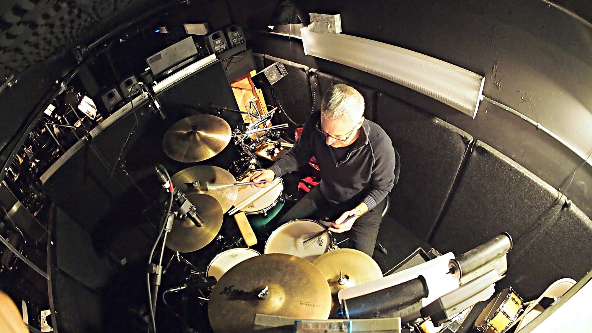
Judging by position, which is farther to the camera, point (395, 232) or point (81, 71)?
point (395, 232)

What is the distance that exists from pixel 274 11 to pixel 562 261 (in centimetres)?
243

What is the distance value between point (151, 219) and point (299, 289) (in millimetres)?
1579

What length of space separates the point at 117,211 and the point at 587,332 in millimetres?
2591

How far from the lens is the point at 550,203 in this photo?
5.57 ft

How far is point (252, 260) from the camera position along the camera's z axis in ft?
5.22

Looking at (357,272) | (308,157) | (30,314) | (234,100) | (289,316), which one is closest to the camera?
(30,314)

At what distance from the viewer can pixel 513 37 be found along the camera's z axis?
154cm

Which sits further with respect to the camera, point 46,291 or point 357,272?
point 357,272

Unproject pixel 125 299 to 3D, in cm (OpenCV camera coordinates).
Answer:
(-108, 84, 203)

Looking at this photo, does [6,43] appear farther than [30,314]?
No

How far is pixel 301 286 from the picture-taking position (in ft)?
4.78

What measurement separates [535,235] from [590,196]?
0.38 metres

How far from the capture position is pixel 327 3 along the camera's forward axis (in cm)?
240

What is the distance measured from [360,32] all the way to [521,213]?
1.58 metres

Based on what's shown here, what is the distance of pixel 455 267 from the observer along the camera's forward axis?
2.84 feet

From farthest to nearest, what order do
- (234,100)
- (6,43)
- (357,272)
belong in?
(234,100) → (357,272) → (6,43)

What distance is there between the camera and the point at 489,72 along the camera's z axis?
1.72 metres

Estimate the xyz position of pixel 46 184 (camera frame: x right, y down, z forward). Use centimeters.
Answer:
(-135, 10, 175)

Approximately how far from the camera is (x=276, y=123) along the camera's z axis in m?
3.44

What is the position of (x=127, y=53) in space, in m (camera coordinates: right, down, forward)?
(-1.24, -0.84, 2.37)

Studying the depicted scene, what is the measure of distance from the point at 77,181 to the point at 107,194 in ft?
1.00

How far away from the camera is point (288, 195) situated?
2809 millimetres
